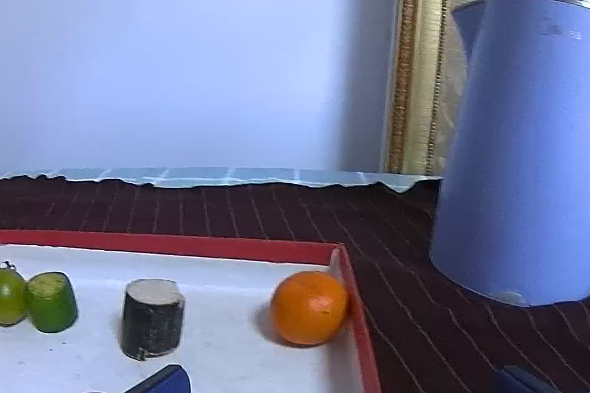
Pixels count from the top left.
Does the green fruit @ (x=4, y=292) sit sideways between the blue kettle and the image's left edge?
yes
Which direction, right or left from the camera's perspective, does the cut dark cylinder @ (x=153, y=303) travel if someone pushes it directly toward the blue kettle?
right
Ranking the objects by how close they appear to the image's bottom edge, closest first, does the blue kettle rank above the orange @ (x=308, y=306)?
no
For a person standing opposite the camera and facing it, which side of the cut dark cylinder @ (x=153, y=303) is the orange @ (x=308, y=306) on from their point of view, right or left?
left
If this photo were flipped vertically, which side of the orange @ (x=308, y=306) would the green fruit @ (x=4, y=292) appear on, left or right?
left
